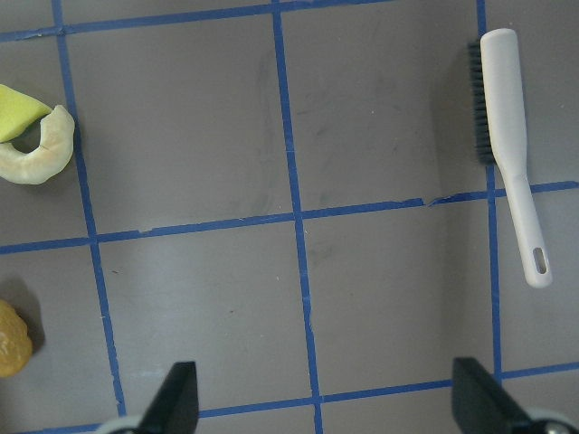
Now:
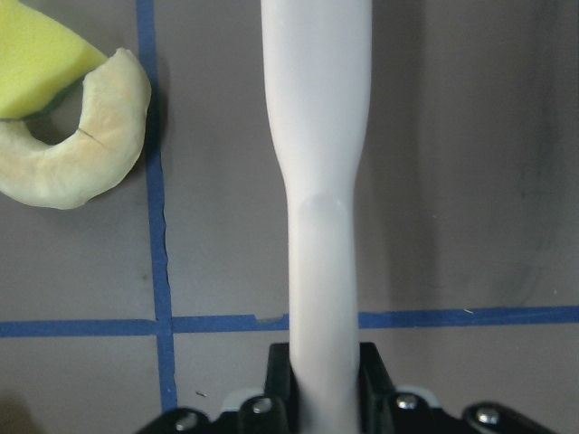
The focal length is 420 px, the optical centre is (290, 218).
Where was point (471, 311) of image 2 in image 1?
[242, 219]
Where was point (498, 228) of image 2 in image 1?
[249, 179]
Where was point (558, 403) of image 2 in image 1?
[287, 259]
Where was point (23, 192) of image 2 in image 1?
[15, 177]
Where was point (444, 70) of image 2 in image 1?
[216, 106]
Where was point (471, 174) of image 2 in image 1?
[234, 155]
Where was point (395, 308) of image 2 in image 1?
[206, 221]
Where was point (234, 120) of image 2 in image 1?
[118, 135]
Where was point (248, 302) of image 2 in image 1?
[134, 224]
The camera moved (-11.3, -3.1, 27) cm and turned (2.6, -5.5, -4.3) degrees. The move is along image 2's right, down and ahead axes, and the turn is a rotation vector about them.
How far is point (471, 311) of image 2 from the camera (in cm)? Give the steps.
Same point in image 1: (242, 219)
Lens distortion: small
With the camera's turn undone = (242, 219) rotated by (-2.6, 5.5, 4.3) degrees = (282, 236)
Disparity in x = 282 - 471 = -189 px
Pixels from centre = 282 - 290 = -8 px
Depth = (focal length × move right - pixels from centre × move ahead) / disparity = (420 × (-11.3) - (-8) × 27) / (-189) = (-4746 - (-216)) / (-189) = -4530 / (-189) = 24.0 cm
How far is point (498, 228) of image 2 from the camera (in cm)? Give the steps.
Same point in image 1: (249, 179)
Lens distortion: small
With the camera's turn undone = (249, 179) rotated by (-2.6, 5.5, 4.3) degrees = (292, 197)
Disparity in x = 292 - 498 = -206 px
Pixels from centre = 292 - 290 = 2 px
Depth = (focal length × move right - pixels from centre × move ahead) / disparity = (420 × (-11.3) - 2 × 27) / (-206) = (-4746 - 54) / (-206) = -4800 / (-206) = 23.3 cm
